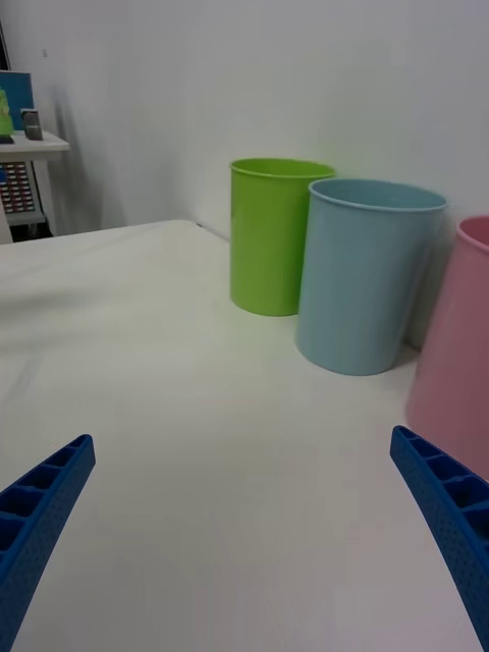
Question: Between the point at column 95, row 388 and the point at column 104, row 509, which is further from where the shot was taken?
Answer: the point at column 95, row 388

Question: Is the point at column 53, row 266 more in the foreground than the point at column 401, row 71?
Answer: no

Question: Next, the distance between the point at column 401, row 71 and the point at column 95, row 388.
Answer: approximately 556 mm

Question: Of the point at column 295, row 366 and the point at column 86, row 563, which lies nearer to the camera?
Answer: the point at column 86, row 563

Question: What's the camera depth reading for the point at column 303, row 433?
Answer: approximately 437 mm

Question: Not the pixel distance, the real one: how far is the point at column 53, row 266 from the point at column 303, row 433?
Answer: approximately 615 mm

